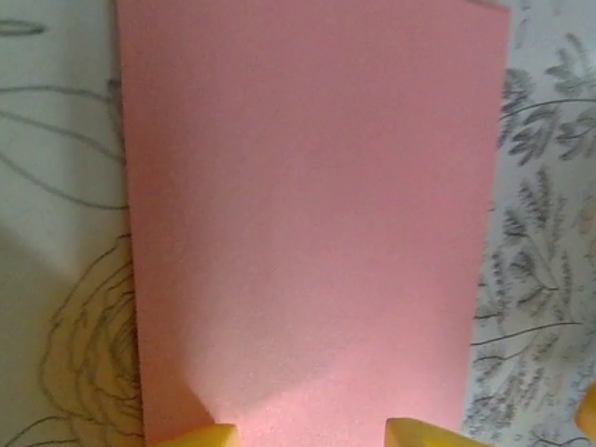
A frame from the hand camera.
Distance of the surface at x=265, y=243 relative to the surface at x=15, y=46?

4.7 centimeters

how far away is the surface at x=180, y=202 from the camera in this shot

8.1 centimeters

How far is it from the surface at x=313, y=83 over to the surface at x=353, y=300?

4.5 centimeters

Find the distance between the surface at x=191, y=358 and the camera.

8.7 centimeters

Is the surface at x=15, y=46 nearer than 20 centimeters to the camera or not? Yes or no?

yes

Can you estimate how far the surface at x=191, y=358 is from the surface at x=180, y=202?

2.6 centimeters

